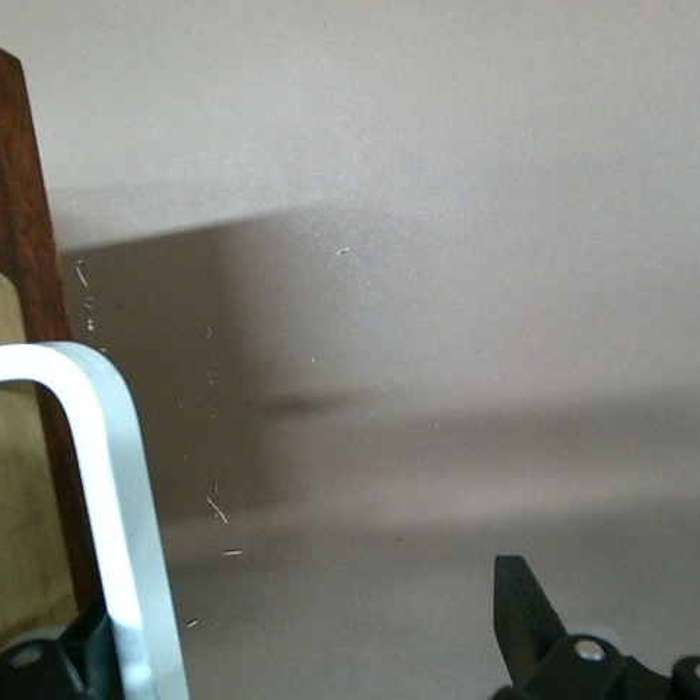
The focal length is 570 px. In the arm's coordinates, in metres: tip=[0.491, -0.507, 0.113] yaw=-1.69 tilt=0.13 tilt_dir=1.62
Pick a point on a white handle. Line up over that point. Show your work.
White handle: at (88, 385)
Spot straight below the gripper: (374, 452)
Offset right in the picture ≈ -0.039 m
Offset up in the picture ≈ 0.063 m
Picture right, in the arm's axes = (cos(yaw), sin(yaw)) = (cos(-1.69), sin(-1.69)) = (-0.119, -0.993)
Picture up, in the arm's axes = (-sin(yaw), cos(yaw)) = (0.993, -0.119)
Move = offset right * picture right + offset up * picture up = -0.039 * (-0.119, -0.993) + 0.063 * (0.993, -0.119) = (0.067, 0.031) m
Goal = tip + move = (0.491, -0.507) + (0.067, 0.031) = (0.558, -0.476) m
Length of the move = sqrt(0.067^2 + 0.031^2) = 0.074 m
Lined up to begin with (within 0.02 m)? 0.074 >= 0.02, so no
